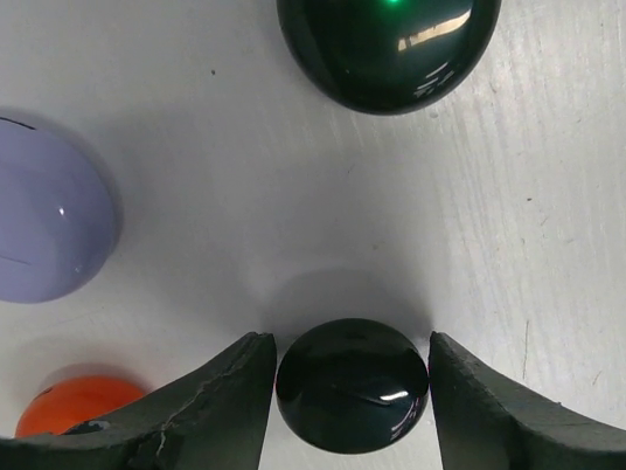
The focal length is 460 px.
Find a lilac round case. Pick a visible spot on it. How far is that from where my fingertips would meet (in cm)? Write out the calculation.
Where the fingertips would meet: at (348, 340), depth ~ 14.9 cm
Lilac round case: at (46, 222), depth ~ 11.6 cm
Ahead = object depth - fingertip depth = 11.6 - 14.9 = -3.3 cm
Right of the fingertips ~ -7.7 cm
Down from the fingertips ~ -3.4 cm
Distance = sqrt(ahead**2 + right**2 + down**2) = sqrt((-3.3)**2 + (-7.7)**2 + (-3.4)**2) = 9.0 cm
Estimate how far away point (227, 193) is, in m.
0.13
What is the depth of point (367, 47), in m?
0.10
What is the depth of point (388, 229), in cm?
13.6
